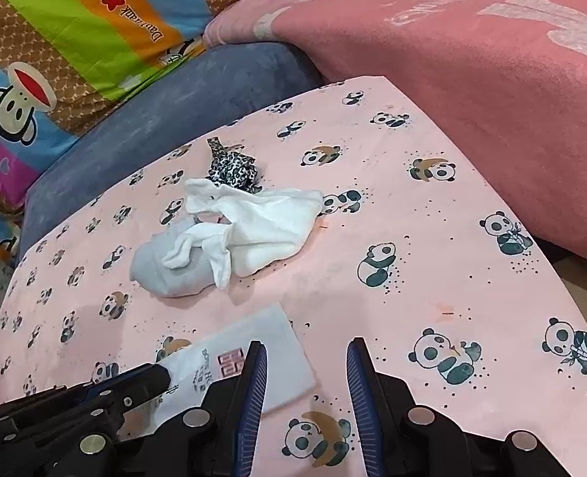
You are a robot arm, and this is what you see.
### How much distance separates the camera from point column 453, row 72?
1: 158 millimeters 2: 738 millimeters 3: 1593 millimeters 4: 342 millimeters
4

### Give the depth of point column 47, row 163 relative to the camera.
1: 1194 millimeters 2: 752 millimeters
2

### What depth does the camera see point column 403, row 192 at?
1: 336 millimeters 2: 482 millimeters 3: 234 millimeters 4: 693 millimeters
3

